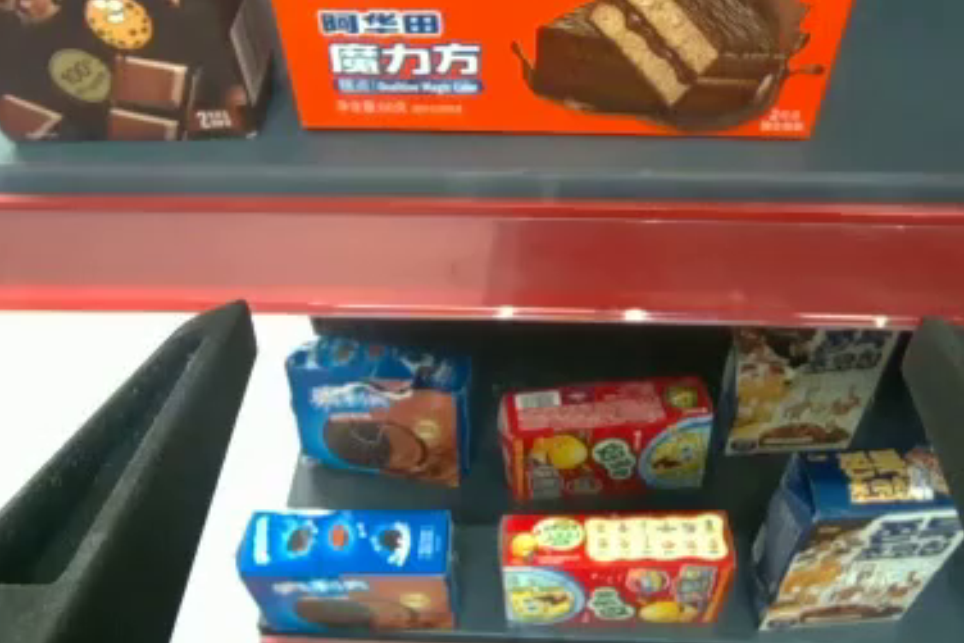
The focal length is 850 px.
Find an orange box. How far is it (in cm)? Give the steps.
Location: (647, 26)
Endpoints: (280, 26), (842, 26)
Apparent size = 842 − 280 = 562 px
True size ≈ 16.9 cm
Distance from the camera = focal length × true size ÷ apparent size = 850 × 16.9 ÷ 562 = 25.6 cm
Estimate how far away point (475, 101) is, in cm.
27.8
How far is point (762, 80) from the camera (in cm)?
26.5
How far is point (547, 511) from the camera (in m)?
0.67
